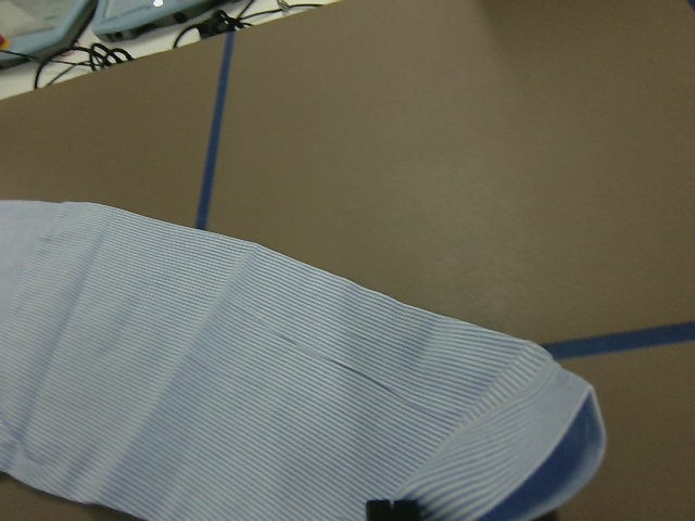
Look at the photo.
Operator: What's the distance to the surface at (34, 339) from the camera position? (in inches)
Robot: Close to 14.4 inches.
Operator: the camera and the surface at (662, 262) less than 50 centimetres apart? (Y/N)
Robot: Y.
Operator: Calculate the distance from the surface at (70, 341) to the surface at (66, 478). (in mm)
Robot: ~97 millimetres
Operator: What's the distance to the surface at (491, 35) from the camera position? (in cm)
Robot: About 41.9 centimetres from the camera.
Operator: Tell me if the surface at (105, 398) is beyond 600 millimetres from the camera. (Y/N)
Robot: N.
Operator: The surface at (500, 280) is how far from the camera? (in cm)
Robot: Its depth is about 29.5 centimetres.
